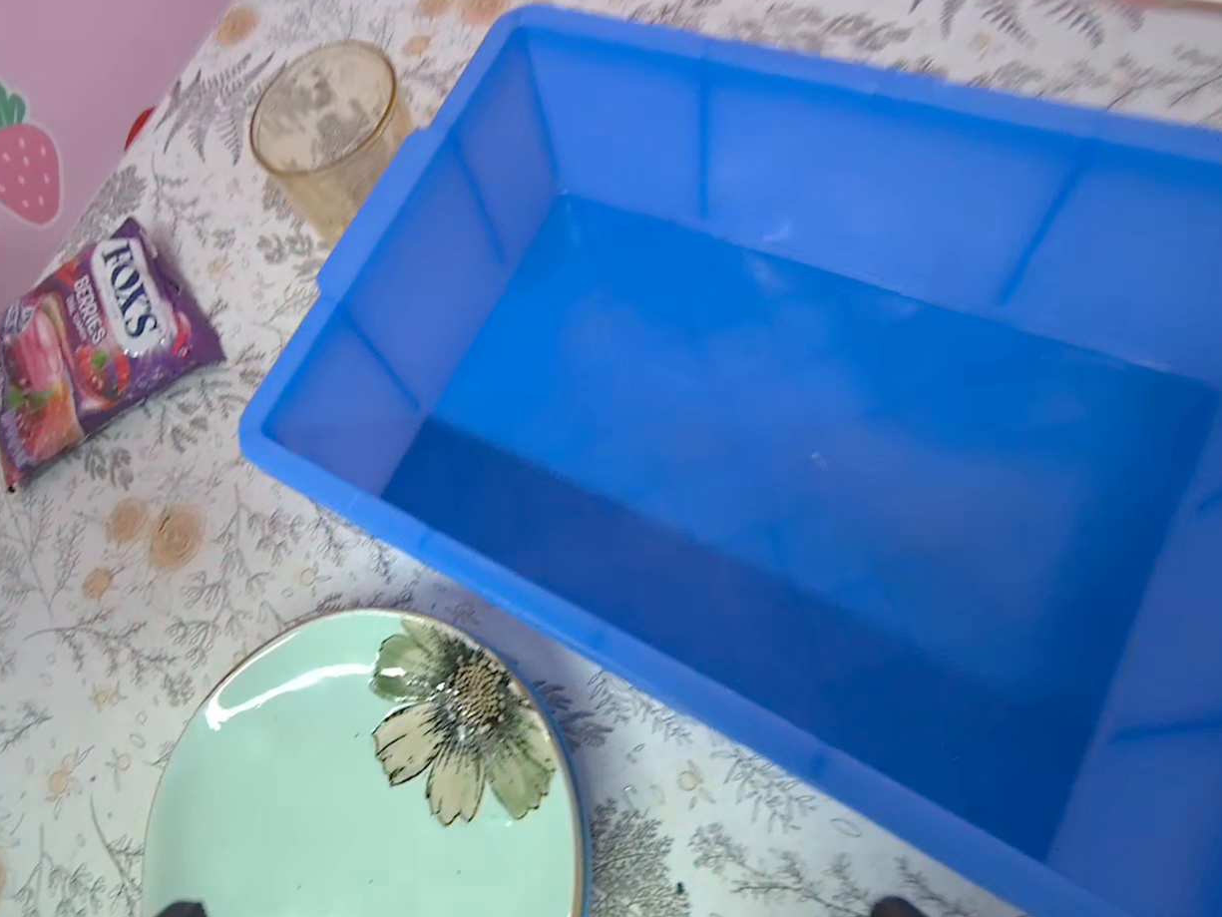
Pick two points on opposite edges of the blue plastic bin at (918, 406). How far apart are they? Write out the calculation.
True span ≈ 24.6 cm
Edges: (735, 738), (1086, 110)
Span in the image = sqrt((1086 - 735)^2 + (738 - 110)^2) = 719 px
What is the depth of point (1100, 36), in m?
0.355
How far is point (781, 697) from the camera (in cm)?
28.9
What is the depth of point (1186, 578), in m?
0.244
